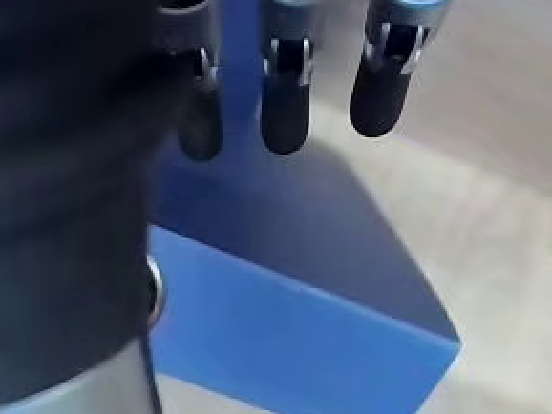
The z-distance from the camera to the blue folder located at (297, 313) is 15.4 cm.
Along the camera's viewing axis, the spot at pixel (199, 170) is 18.0 cm out.
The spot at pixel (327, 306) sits 15.5 cm from the camera.
